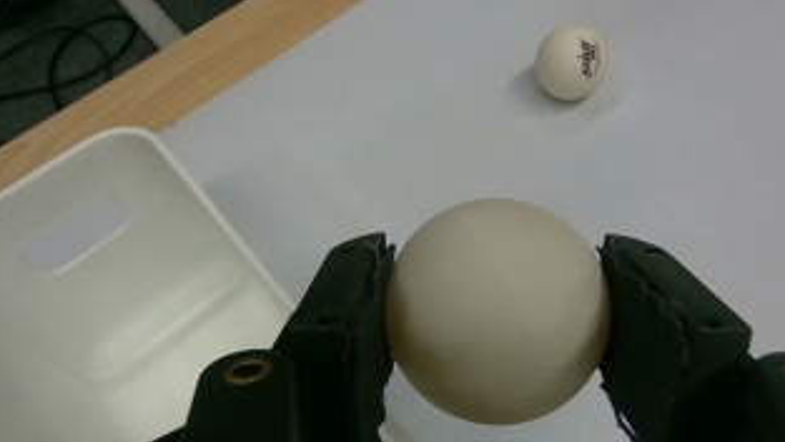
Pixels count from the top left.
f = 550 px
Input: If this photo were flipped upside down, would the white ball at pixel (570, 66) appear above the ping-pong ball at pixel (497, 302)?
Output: No.
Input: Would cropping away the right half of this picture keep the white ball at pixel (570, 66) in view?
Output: No.
